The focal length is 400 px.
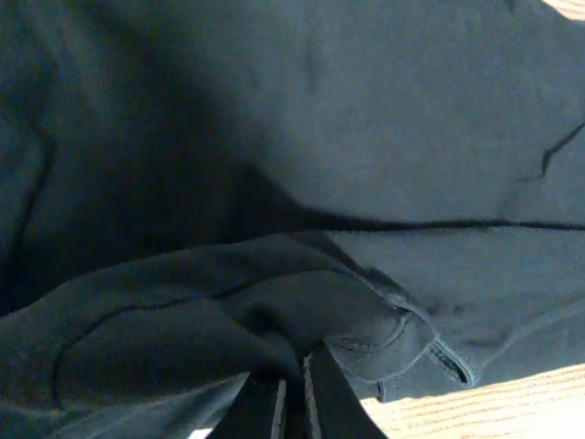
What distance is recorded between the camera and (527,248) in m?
0.214

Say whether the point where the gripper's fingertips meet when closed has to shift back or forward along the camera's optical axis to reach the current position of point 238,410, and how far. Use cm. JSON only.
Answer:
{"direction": "back", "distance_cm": 3.4}

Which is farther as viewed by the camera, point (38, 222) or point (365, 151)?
point (365, 151)

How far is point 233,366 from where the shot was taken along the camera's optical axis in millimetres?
102

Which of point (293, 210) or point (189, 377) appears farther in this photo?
point (293, 210)

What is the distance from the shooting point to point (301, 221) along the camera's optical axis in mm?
176

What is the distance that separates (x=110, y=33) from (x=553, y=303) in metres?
0.252

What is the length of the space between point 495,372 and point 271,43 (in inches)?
7.62

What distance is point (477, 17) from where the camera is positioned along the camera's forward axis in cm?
22.1

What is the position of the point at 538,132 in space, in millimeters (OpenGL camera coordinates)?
(143, 51, -230)

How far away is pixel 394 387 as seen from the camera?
0.582 ft

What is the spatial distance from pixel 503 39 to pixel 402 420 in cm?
21.3

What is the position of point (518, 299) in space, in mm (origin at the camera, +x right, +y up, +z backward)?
(118, -42, -207)

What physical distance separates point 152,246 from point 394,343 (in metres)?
0.107

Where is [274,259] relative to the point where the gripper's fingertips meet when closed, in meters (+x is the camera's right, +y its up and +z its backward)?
(-0.006, 0.018, -0.066)

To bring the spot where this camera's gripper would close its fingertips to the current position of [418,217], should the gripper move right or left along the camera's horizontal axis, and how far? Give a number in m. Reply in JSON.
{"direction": "right", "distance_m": 0.064}

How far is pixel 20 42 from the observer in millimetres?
139

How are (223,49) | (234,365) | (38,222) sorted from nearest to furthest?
1. (234,365)
2. (38,222)
3. (223,49)

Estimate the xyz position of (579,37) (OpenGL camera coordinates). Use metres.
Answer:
(0.180, 0.114, -0.247)

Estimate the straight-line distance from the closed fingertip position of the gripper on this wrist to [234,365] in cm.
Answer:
1.6

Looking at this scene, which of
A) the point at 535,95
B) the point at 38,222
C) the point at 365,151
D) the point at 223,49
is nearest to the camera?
the point at 38,222

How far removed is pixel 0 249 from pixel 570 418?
28.3cm

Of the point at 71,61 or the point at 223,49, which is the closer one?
the point at 71,61

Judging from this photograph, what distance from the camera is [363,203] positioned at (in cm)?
18.7

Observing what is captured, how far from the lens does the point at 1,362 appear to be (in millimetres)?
96

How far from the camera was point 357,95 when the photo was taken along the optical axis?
19.0cm

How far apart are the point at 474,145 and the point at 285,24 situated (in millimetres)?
117
